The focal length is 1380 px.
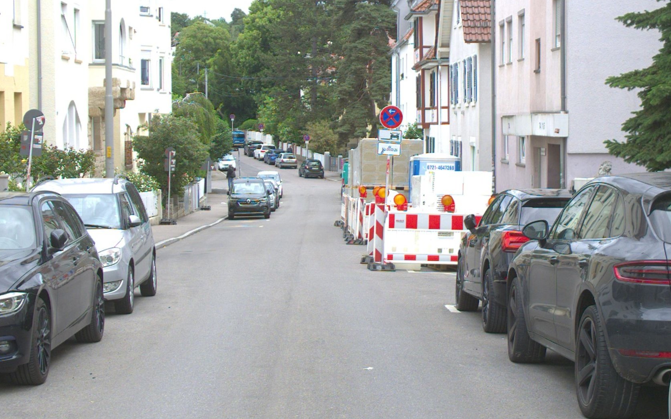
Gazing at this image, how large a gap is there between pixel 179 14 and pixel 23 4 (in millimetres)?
31280

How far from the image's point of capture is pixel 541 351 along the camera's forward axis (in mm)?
11404

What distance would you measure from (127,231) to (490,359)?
5691 mm

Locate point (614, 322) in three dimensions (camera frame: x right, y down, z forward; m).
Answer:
(1.75, 0.70, 8.63)

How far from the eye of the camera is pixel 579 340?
9.68 metres

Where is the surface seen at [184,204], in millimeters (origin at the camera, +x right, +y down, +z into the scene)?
(-6088, -212, 55390)

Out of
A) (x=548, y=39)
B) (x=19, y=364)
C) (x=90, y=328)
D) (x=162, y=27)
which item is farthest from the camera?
(x=162, y=27)

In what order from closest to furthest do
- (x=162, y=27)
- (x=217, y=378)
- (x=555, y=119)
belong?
1. (x=217, y=378)
2. (x=555, y=119)
3. (x=162, y=27)

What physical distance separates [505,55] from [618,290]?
1343 inches

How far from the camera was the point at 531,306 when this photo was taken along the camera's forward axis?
453 inches

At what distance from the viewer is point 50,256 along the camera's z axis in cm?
1102

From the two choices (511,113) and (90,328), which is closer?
(90,328)

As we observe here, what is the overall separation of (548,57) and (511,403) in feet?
85.0

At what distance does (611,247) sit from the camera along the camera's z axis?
9290 mm

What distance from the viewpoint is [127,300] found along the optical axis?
50.8 feet

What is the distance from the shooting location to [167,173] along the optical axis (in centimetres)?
5579

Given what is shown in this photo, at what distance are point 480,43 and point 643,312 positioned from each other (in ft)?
124

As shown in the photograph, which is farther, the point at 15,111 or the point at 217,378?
the point at 15,111

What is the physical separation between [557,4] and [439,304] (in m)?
17.1

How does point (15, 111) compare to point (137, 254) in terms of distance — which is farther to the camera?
point (15, 111)

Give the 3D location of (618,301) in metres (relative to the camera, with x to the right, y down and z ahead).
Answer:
(1.75, 0.56, 8.50)

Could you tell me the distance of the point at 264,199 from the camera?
195 feet

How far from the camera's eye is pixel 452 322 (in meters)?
15.6
